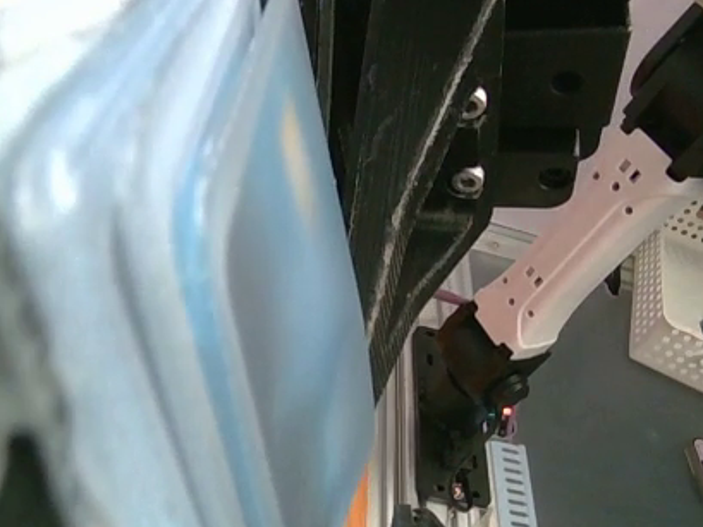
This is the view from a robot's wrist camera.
pixel x=456, y=117 camera range (cm) ... 11.5
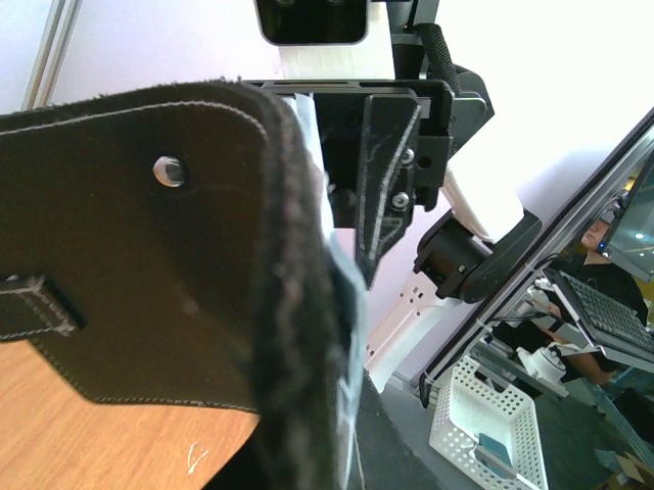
pixel x=565, y=200 camera range (cm) ... 76.5
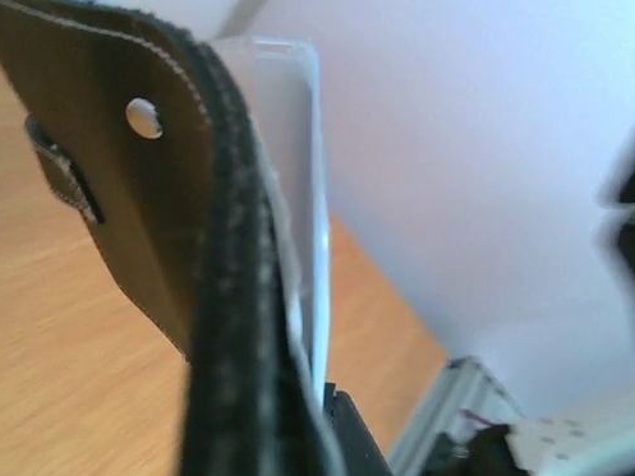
pixel x=498, y=83 camera range (cm) ... 73.4
